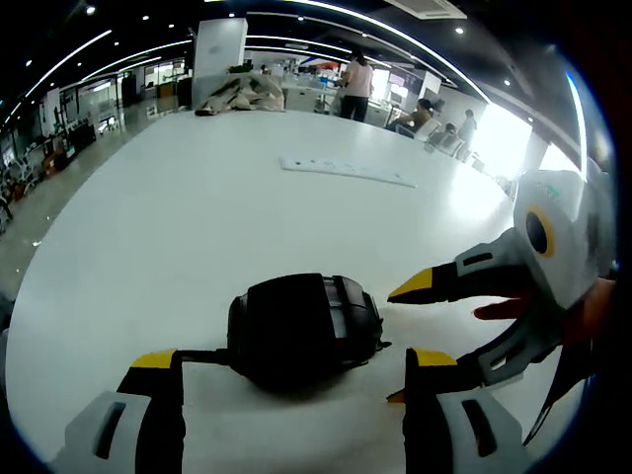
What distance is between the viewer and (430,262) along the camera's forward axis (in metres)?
0.246

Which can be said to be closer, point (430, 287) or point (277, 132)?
point (430, 287)

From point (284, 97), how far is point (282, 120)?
8.235 ft

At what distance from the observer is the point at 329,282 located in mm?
96

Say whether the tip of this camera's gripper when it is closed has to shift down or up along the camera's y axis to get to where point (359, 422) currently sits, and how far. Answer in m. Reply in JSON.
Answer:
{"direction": "down", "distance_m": 0.070}

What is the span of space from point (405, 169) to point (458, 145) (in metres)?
3.444

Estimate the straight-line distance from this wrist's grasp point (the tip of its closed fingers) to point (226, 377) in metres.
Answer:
0.069

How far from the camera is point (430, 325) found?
18.1cm

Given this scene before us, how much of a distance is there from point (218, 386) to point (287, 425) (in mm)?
56

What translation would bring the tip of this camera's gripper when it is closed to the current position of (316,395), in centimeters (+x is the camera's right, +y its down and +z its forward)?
(0.6, 4.7, 1.1)

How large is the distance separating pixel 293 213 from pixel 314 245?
0.056 m

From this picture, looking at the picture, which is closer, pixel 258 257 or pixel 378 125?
pixel 258 257

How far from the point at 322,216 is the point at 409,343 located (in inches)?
7.08

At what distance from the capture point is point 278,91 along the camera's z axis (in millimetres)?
741

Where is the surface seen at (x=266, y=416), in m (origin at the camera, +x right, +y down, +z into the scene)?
(-0.026, 0.115, 0.111)

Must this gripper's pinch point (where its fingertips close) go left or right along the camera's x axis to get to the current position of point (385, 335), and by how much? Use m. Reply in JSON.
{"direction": "right", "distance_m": 0.071}

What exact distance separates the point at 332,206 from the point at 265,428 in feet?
0.868

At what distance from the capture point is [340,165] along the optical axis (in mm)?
389

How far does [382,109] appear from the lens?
8.322 feet

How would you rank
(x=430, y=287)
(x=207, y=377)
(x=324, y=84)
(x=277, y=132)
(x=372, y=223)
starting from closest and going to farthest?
1. (x=207, y=377)
2. (x=430, y=287)
3. (x=372, y=223)
4. (x=277, y=132)
5. (x=324, y=84)

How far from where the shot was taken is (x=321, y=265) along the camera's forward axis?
0.210 m

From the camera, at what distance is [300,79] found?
369.1 centimetres

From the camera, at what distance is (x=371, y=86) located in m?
2.053

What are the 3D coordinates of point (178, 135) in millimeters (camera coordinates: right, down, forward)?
(-322, -297, 408)

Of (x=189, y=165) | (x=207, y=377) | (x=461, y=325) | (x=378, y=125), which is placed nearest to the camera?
(x=207, y=377)

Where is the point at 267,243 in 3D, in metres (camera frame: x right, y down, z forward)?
(-0.038, -0.008, 0.217)

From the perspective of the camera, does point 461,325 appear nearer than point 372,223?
Yes
